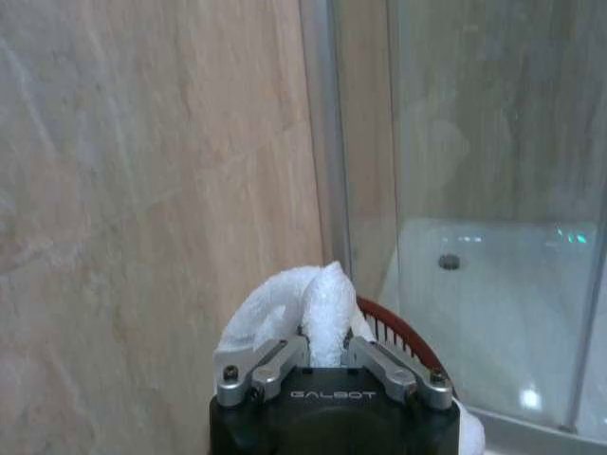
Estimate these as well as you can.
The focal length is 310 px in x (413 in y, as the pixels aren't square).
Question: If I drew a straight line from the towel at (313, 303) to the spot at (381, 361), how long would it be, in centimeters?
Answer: 4.1 cm

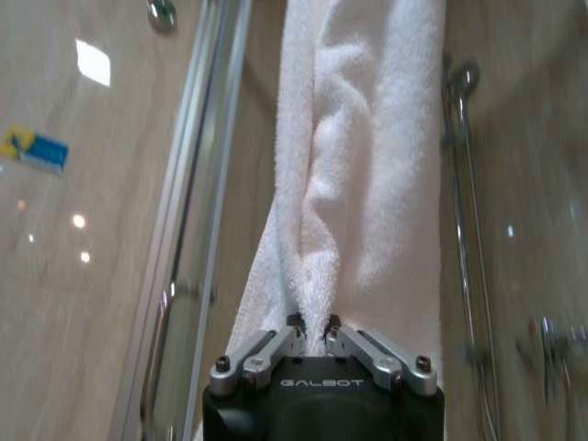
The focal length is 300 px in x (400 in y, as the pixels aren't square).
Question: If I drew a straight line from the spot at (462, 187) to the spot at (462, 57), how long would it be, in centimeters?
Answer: 40.1 cm

